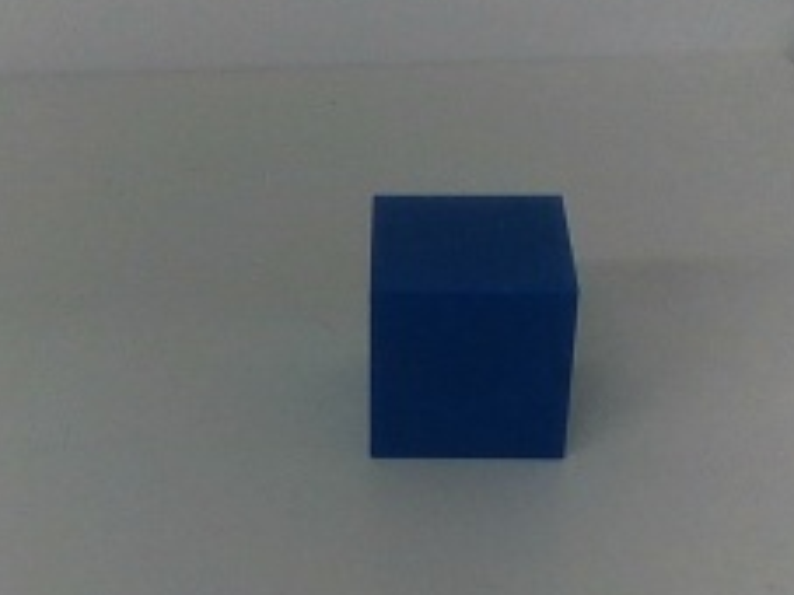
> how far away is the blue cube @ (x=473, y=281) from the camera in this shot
36.8 cm
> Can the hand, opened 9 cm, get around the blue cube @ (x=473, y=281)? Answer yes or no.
Yes
